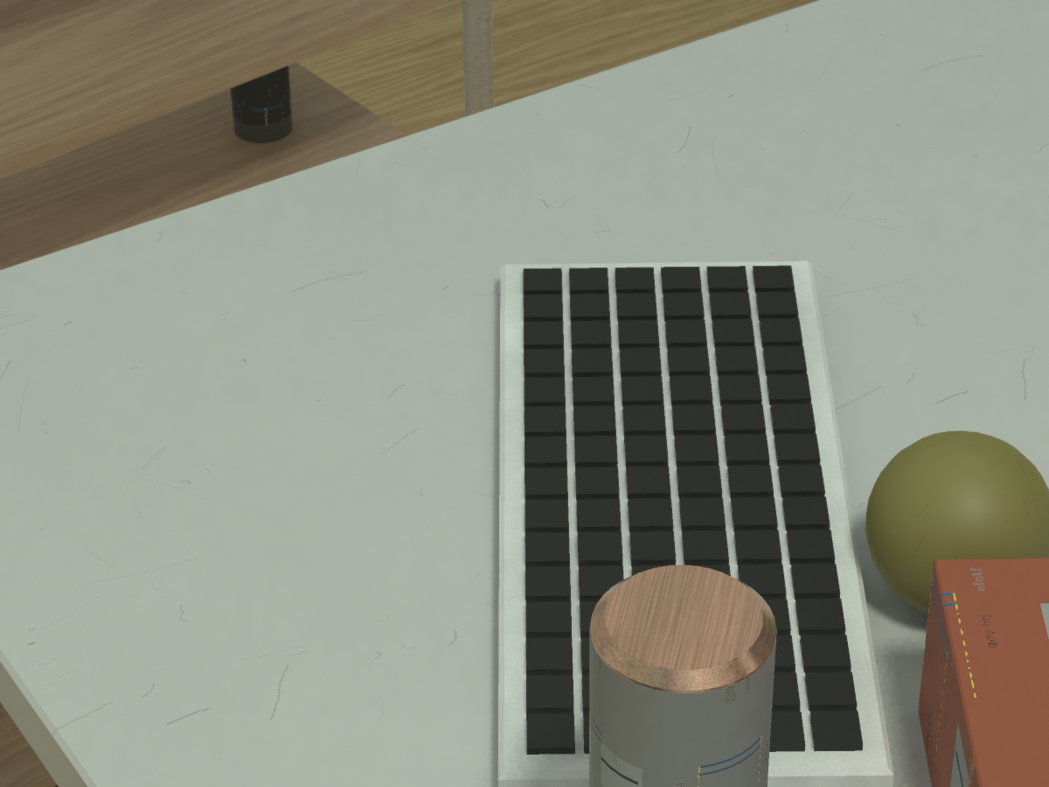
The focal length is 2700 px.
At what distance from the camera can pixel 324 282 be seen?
114.0 centimetres

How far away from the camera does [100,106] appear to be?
166.7 centimetres

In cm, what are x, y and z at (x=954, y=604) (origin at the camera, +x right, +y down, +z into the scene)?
(13.8, 6.8, 86.6)

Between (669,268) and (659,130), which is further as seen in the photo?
(659,130)

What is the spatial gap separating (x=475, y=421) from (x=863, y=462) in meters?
0.15

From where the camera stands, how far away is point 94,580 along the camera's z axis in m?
0.99

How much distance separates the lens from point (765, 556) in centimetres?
96.7

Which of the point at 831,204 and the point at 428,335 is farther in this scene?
the point at 831,204

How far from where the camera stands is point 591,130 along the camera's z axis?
4.054 ft

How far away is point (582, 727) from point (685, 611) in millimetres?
146

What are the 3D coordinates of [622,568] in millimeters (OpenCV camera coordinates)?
(35, 63, 962)

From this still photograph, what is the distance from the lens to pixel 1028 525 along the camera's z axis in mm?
927

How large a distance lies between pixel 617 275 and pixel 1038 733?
35.1 centimetres

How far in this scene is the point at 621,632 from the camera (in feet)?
2.49

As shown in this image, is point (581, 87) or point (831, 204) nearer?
point (831, 204)

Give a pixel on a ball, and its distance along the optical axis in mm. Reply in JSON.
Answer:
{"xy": [954, 509], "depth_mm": 922}

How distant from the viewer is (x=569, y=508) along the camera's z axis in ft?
3.26

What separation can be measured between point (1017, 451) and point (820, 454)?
0.10 meters
